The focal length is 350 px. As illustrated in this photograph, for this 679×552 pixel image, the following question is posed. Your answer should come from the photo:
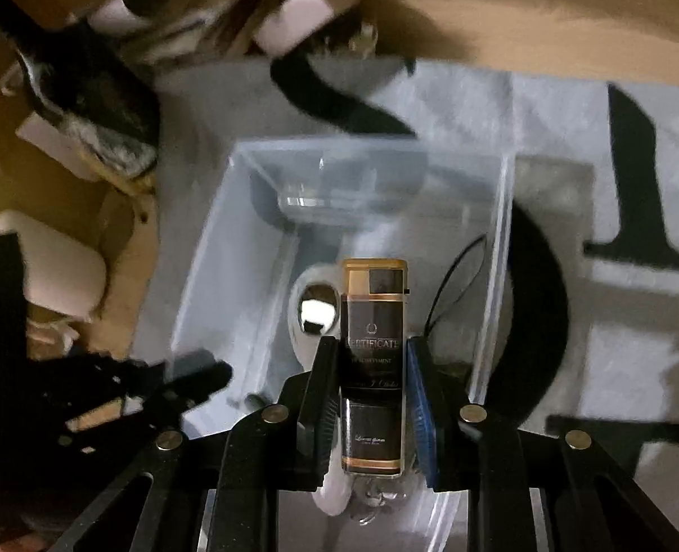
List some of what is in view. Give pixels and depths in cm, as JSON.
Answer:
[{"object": "rug", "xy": [659, 330], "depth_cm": 14.7}, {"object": "bin", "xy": [232, 251], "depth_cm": 21.2}]

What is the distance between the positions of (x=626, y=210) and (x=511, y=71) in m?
0.144

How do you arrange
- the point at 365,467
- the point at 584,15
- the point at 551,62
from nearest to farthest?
the point at 365,467 < the point at 584,15 < the point at 551,62

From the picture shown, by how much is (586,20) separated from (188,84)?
34.5 cm

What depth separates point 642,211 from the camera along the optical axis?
0.557 feet

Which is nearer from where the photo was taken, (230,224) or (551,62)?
(230,224)

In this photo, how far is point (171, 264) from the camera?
0.964ft

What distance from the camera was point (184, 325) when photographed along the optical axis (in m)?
0.179

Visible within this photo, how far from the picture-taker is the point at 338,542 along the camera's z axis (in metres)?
0.180

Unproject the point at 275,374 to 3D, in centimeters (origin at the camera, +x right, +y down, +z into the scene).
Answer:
(-4.4, 6.7, 23.0)

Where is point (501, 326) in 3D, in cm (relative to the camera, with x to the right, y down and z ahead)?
(9.6, 3.1, 18.9)

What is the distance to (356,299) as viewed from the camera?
117mm

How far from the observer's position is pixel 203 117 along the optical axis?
0.256 metres

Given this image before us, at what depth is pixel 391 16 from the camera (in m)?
0.253

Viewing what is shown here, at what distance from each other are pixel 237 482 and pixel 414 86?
27.3cm

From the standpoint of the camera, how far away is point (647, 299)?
155 millimetres

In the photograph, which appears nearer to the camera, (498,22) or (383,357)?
(383,357)

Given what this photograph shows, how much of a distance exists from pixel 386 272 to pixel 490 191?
0.337ft
